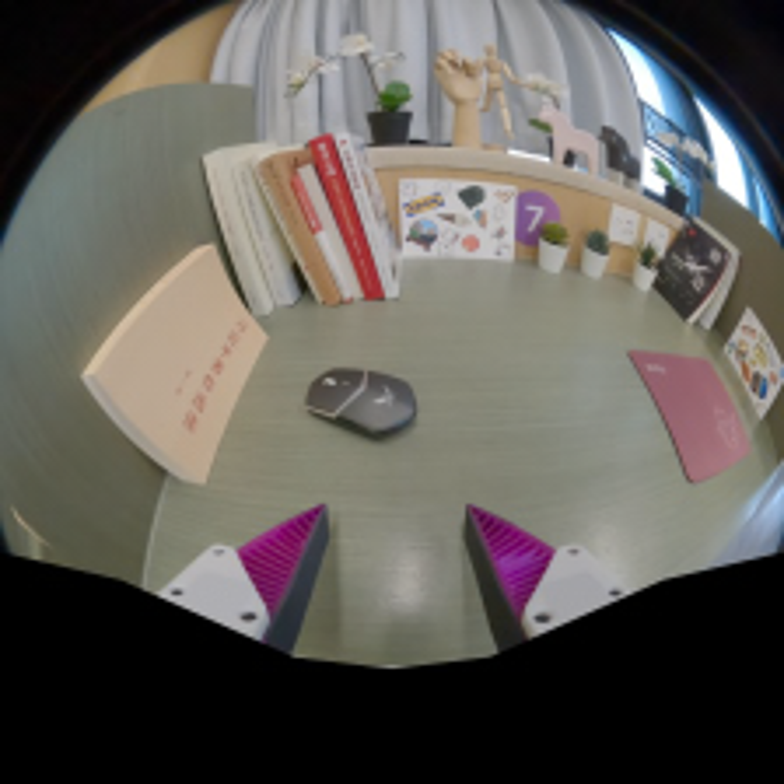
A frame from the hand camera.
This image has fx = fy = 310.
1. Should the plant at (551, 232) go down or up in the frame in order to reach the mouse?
down
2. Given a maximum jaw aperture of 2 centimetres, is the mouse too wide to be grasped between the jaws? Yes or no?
Yes.
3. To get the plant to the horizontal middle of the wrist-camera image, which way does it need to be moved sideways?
left
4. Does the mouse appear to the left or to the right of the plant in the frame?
left
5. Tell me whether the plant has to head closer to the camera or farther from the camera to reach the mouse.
closer
